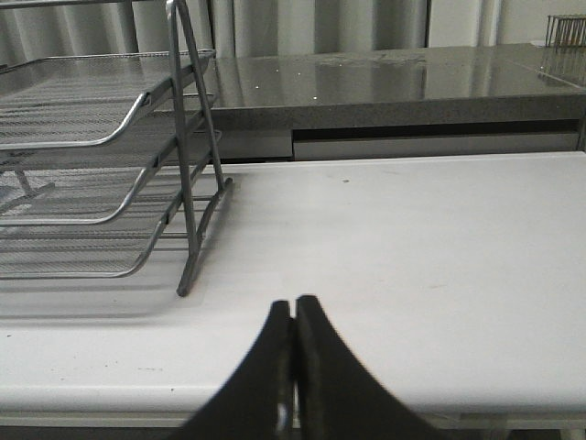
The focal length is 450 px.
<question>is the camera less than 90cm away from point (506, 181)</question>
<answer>Yes.</answer>
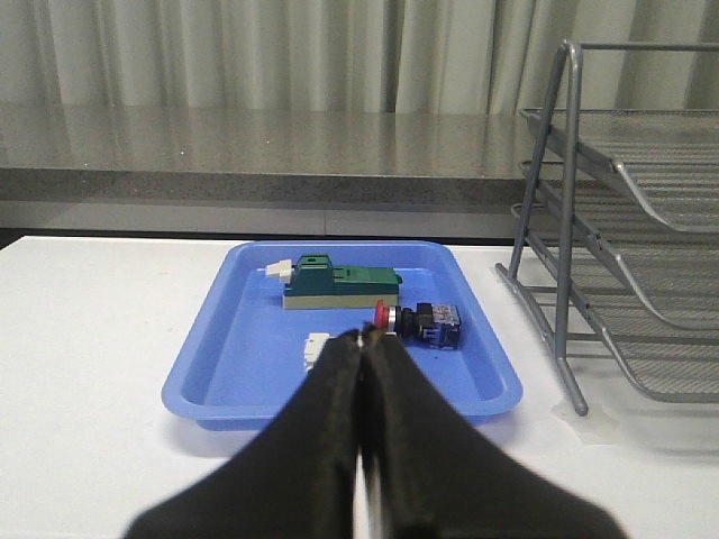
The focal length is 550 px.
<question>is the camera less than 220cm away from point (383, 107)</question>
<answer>Yes.</answer>
